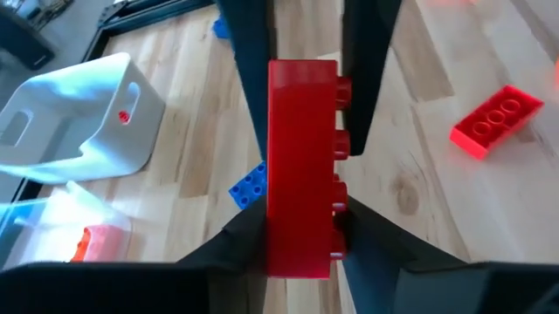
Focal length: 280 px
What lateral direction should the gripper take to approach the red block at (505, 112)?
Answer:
Right.
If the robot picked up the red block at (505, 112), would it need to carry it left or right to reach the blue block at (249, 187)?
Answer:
Left.
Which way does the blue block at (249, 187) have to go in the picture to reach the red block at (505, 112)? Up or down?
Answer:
Up.
